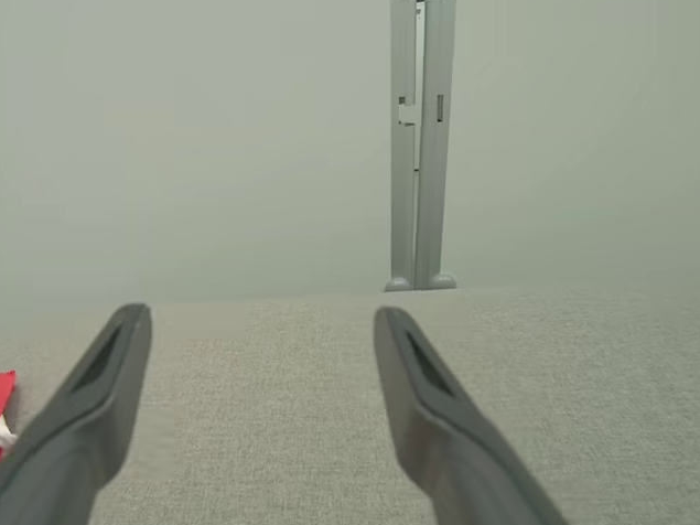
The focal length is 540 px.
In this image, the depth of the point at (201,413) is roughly 336 millimetres.
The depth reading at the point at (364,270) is 843 millimetres.
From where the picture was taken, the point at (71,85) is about 691 millimetres away.
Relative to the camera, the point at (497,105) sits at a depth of 772 millimetres.
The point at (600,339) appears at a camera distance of 416 millimetres.
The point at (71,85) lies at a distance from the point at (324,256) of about 434 millimetres.
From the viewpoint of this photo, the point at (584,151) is 808 millimetres away.
